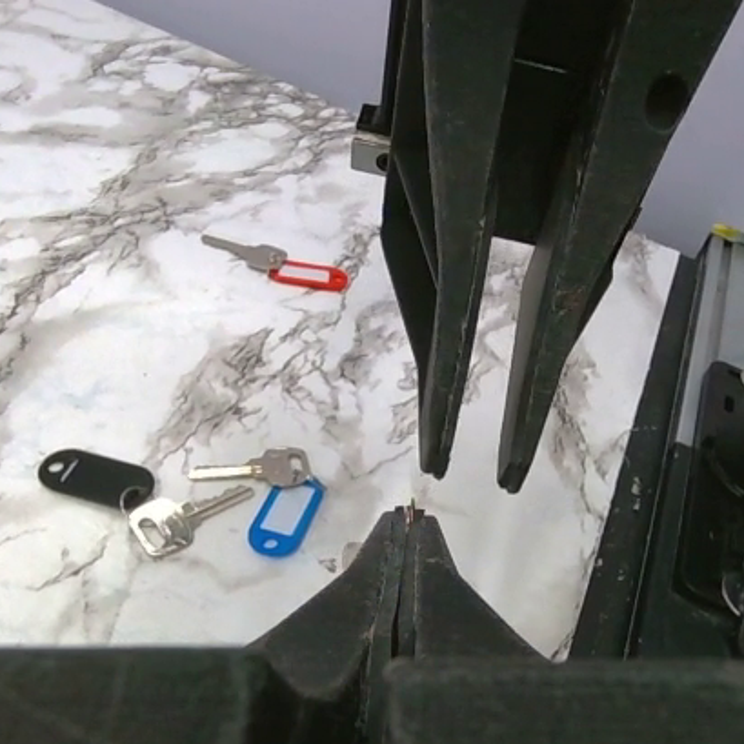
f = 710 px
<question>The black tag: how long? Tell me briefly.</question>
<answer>Tip to tip, the black tag measures about 49 mm.</answer>
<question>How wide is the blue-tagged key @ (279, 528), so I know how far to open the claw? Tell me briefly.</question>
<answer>The width of the blue-tagged key @ (279, 528) is 23 mm.</answer>
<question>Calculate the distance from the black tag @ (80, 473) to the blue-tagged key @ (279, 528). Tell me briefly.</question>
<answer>Between the black tag @ (80, 473) and the blue-tagged key @ (279, 528), the distance is 86 mm.</answer>
